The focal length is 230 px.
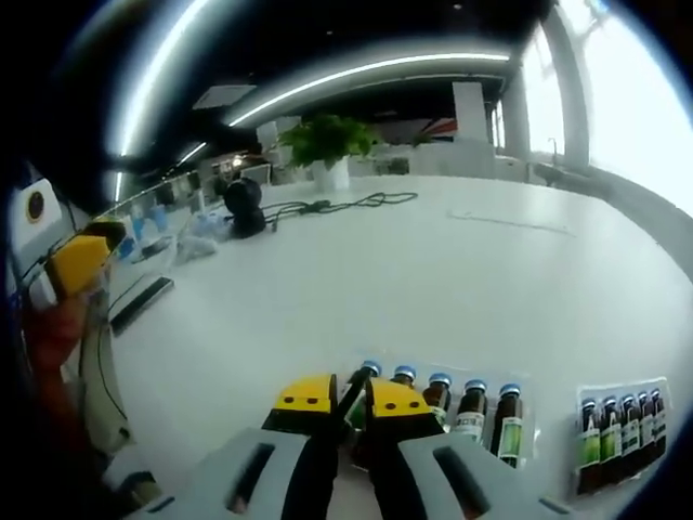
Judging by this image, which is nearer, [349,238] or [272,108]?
[349,238]

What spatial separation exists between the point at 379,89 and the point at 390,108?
0.563 m

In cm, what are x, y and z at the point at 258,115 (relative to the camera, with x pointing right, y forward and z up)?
(-245.8, 438.5, 373.2)

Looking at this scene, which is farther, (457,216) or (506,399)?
(457,216)

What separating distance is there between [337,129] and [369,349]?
2.441 ft

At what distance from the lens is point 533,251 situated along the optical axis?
0.887 feet

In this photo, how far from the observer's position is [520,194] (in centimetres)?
56.8

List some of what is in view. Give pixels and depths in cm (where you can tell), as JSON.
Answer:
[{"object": "white bench", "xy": [433, 271], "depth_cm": 27.0}, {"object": "clear box", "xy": [433, 374]}, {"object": "brown medicine bottle", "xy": [361, 388]}]

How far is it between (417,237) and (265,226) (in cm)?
37.6

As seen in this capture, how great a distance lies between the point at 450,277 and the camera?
252mm

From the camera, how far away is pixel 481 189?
64.5 cm

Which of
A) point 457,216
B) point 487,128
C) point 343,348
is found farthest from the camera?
point 487,128

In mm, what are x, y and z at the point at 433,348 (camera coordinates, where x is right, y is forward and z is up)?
(62, 170, -67)

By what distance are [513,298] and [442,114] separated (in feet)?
17.885

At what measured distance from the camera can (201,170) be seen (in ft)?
15.145

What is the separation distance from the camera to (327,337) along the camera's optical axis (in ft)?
0.652

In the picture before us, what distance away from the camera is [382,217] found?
0.479 meters

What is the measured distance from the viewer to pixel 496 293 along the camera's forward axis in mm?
214
